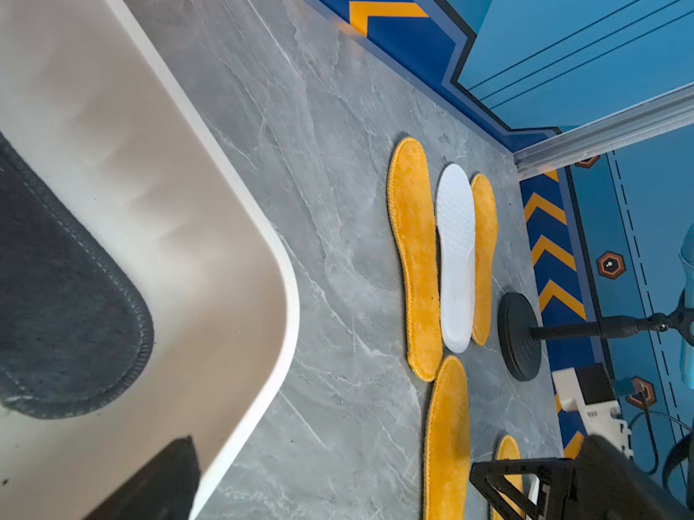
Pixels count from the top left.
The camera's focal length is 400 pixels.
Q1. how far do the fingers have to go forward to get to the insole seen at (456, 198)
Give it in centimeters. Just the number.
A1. 40.1

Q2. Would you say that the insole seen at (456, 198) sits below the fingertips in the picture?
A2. no

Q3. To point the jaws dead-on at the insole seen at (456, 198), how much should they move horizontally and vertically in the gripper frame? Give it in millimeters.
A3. 82 to the right, 98 down

